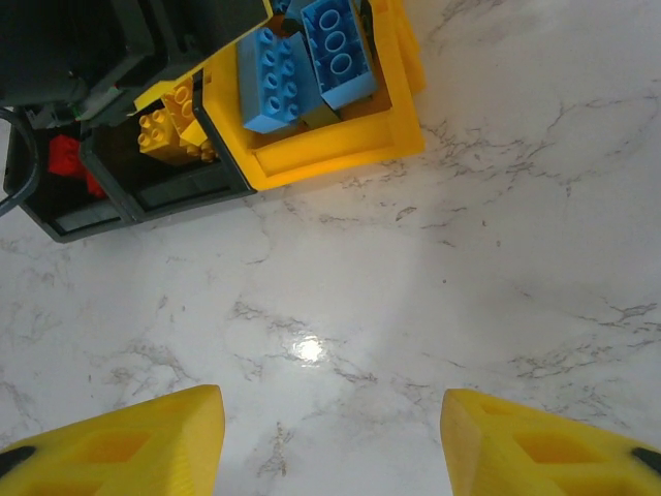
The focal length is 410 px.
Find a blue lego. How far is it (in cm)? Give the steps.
Location: (334, 30)
Opposite edges: (312, 58), (366, 45)
Apparent size = sqrt((366 - 312)**2 + (58 - 45)**2) = 56 px
Real size ~ 3.3 cm
Distance from the camera = focal length * real size / apparent size = 410 * 3.3 / 56 = 24.2 cm
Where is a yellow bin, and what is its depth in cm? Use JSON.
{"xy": [377, 129], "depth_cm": 23.4}
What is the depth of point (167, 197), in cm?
31.3
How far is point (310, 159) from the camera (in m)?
0.258
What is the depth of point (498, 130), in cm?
24.0
